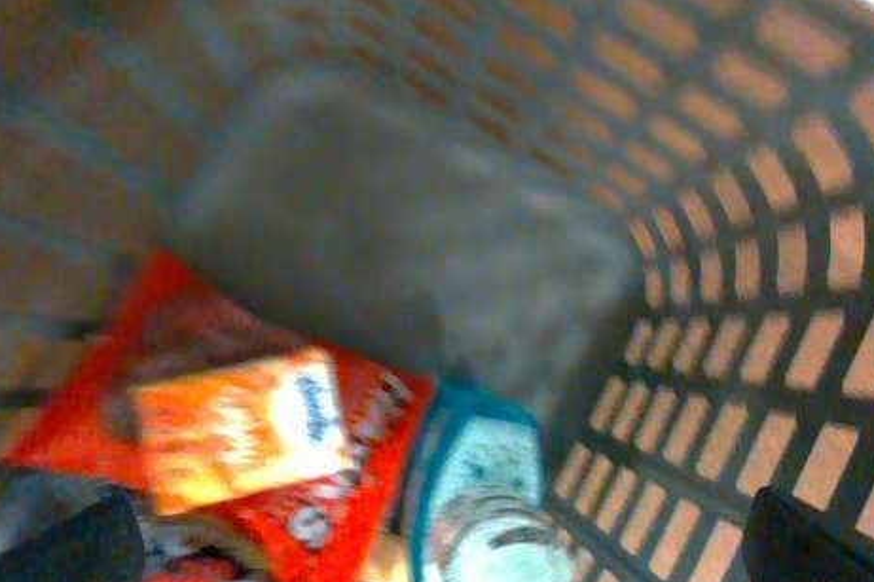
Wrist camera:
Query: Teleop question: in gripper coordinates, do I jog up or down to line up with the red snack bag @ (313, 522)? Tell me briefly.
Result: Move the gripper down.
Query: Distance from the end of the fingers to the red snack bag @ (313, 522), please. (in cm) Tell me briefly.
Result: The red snack bag @ (313, 522) is 18.7 cm away.
